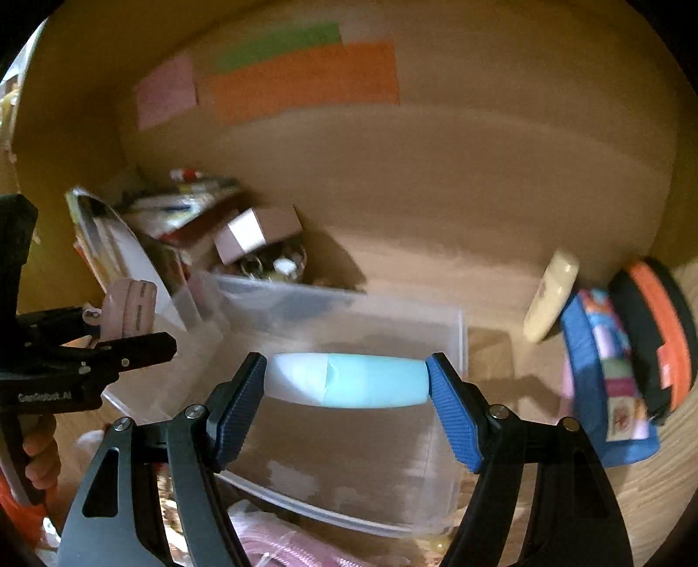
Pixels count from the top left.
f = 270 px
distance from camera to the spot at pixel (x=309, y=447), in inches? about 7 in
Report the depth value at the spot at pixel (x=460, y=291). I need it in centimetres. about 28 cm
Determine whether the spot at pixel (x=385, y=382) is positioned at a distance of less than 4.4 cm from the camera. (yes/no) no
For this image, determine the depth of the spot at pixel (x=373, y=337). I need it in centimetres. about 23 cm
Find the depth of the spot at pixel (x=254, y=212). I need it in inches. about 9 in
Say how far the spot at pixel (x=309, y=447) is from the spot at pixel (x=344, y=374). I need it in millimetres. about 122 mm
